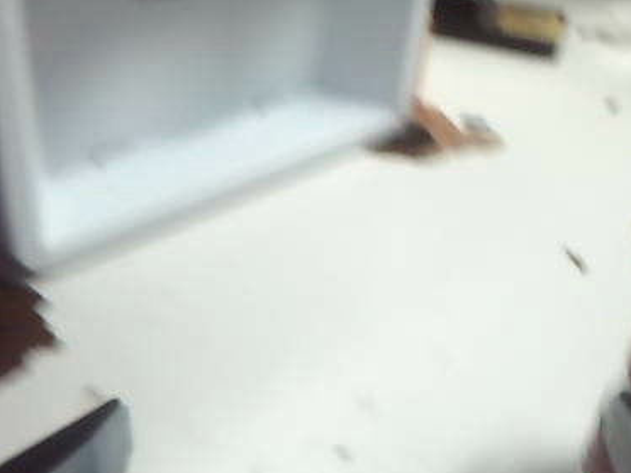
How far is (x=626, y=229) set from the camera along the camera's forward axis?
423 millimetres

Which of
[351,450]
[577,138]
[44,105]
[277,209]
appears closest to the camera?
[351,450]

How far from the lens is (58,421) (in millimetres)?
320

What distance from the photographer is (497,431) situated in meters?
0.316

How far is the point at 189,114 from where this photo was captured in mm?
438

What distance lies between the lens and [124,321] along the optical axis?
0.364 m

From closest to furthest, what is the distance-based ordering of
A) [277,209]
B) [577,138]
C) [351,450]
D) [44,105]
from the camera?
[351,450], [44,105], [277,209], [577,138]

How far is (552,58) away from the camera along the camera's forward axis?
1.943ft

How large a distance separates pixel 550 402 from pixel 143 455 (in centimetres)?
17.0

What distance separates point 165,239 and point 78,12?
0.392 feet

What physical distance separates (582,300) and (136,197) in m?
0.235

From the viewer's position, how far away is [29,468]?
0.089 m

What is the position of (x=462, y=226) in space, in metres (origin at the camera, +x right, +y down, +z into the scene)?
(0.081, -0.006, 0.422)

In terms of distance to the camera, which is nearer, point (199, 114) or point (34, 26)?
point (34, 26)

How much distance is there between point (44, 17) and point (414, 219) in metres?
0.210

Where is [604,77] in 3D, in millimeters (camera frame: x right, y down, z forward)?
(218, -121, 569)

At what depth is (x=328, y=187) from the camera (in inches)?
17.67

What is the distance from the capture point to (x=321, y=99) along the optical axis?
48.5 centimetres

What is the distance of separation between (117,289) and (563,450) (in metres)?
0.218

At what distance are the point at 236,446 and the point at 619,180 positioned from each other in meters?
0.291

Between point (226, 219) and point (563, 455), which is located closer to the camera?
point (563, 455)

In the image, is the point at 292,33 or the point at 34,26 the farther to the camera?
the point at 292,33

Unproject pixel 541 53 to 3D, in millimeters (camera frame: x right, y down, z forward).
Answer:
(179, -145, 597)
